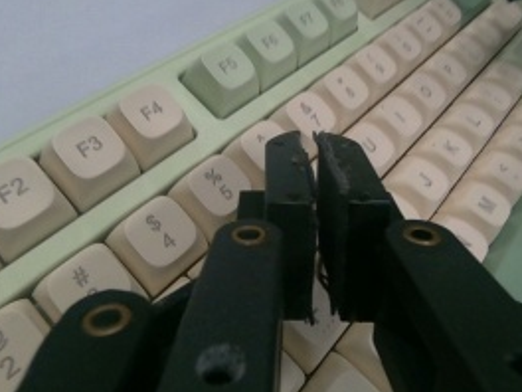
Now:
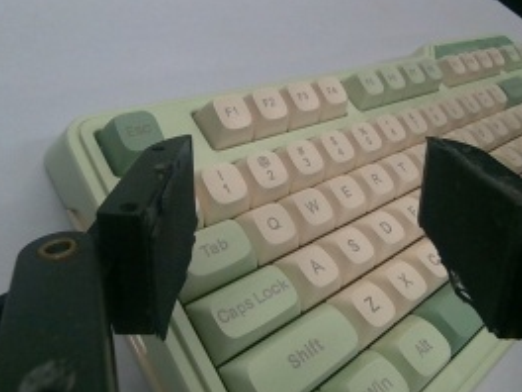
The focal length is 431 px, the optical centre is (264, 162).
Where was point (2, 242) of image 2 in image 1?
out of view
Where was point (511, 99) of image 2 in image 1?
[466, 13]
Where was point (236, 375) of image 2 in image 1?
out of view
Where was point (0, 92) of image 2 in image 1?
out of view
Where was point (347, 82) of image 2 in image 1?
[193, 71]
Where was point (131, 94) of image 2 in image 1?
out of view
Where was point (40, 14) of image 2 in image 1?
out of view
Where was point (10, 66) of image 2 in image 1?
out of view
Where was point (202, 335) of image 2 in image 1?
out of view
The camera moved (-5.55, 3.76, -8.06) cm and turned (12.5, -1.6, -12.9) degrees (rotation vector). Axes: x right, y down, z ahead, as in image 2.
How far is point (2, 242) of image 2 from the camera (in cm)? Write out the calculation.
Match in image 1: out of view, so can't triangulate
Estimated depth ~ 14.0 cm
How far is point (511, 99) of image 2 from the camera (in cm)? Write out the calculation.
Match in image 1: (466, 13)
Lens distortion: small
Without the rotation = (466, 13) rotated by (-12.5, 1.6, 12.9) degrees = (490, 158)
Shift in y = 158 - 99 = 59 px
Pixels from centre = 158 - 162 = -4 px
Depth = (focal length * move down - pixels from centre * move ahead) / shift = (431 * 3.76 - (-4) * (-8.06)) / 59 = (1620.56 - 32.24) / 59 = 1588.32 / 59 = 26.9 cm
